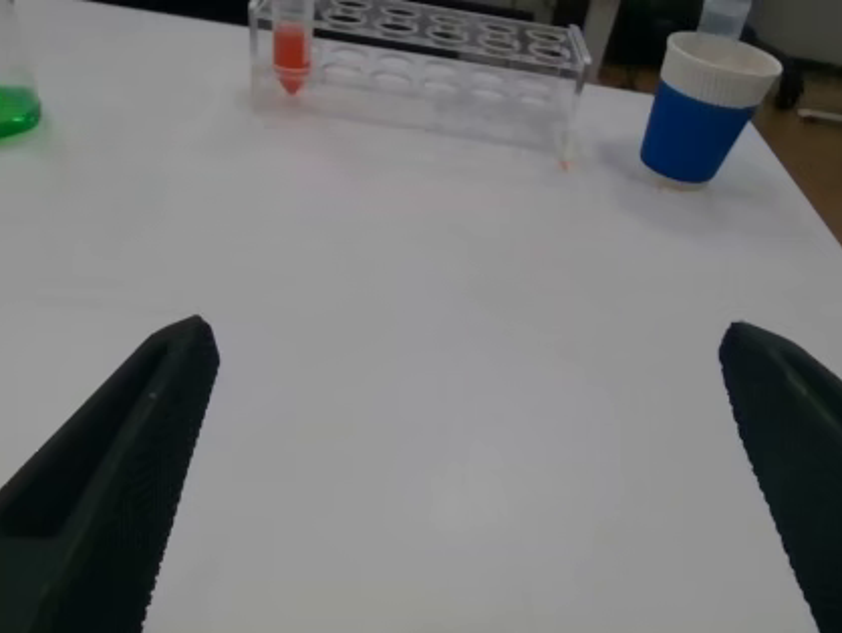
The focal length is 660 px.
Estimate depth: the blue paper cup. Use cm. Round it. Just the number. 43
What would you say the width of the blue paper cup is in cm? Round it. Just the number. 6
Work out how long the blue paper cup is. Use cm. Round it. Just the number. 10
